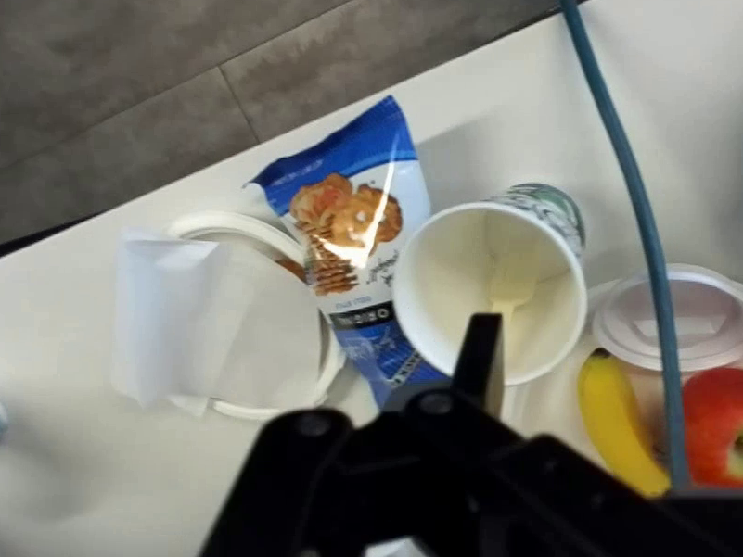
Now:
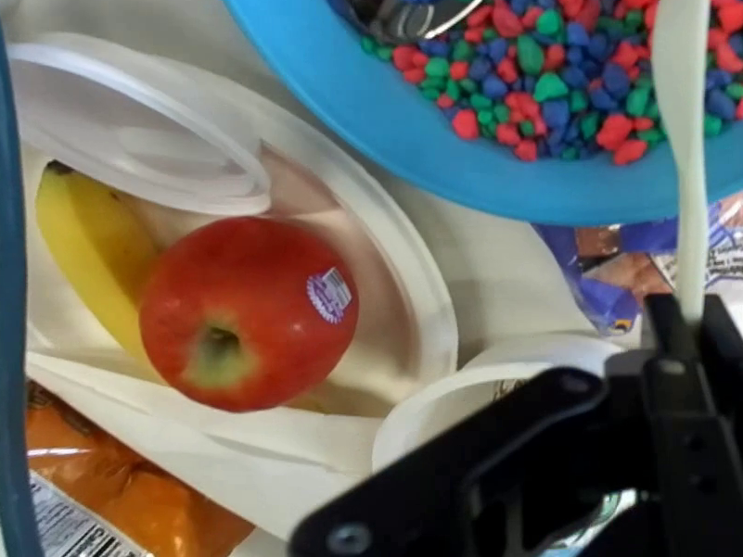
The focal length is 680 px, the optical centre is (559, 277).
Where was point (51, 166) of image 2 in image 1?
[597, 353]
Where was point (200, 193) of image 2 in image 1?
[688, 356]
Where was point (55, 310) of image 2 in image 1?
hidden
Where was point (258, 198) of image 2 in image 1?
[730, 352]
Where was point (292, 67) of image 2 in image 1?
out of view
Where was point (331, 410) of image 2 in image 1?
out of view
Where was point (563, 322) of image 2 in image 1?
out of view
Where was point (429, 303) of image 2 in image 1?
out of view
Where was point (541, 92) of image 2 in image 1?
out of view
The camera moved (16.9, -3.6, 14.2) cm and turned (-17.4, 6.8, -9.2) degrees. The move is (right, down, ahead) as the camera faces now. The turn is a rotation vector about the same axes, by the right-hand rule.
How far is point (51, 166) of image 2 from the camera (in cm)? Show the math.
Match in image 1: (597, 353)
Lens distortion: small
Corrected for the turn = (597, 353) rotated by (17.4, -6.8, 9.2) degrees = (520, 144)
Shift in x = 520 - 51 = 469 px
Pixels from centre = 520 - 559 = -39 px
Depth = (focal length * move right - pixels from centre * move ahead) / shift = (680 * 16.9 - (-39) * 14.2) / 469 = (11492 - (-553.8)) / 469 = 12045.8 / 469 = 25.7 cm
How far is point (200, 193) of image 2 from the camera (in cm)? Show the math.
Match in image 1: (688, 356)
Lens distortion: small
Corrected for the turn = (688, 356) rotated by (17.4, -6.8, 9.2) degrees = (609, 162)
Shift in x = 609 - 200 = 409 px
Pixels from centre = 609 - 559 = 50 px
Depth = (focal length * move right - pixels from centre * move ahead) / shift = (680 * 16.9 - 50 * 14.2) / 409 = (11492 - 710) / 409 = 10782 / 409 = 26.4 cm
